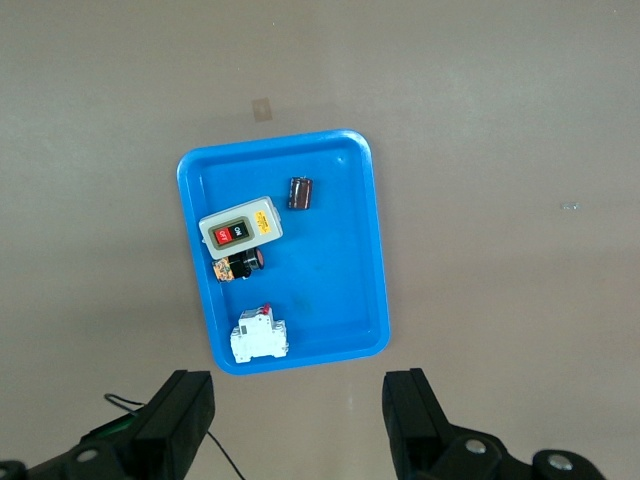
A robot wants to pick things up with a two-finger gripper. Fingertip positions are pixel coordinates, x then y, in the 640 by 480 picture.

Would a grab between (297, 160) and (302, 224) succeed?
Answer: Yes

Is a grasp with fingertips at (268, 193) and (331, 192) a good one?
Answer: No

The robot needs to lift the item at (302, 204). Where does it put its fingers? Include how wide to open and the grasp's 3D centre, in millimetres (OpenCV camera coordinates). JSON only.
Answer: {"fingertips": [[283, 191], [318, 193]], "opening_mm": 50, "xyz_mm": [-32, -73, 552]}

